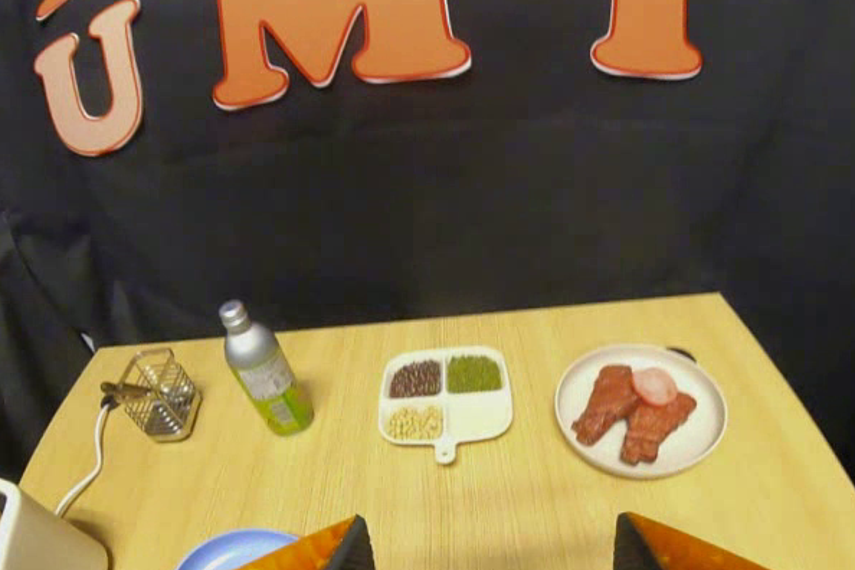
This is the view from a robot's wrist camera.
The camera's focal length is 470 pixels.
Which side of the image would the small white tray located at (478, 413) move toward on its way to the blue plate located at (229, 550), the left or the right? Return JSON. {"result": "left"}
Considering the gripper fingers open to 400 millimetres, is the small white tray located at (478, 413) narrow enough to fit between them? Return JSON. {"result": true}
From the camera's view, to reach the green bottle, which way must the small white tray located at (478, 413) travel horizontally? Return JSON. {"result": "left"}
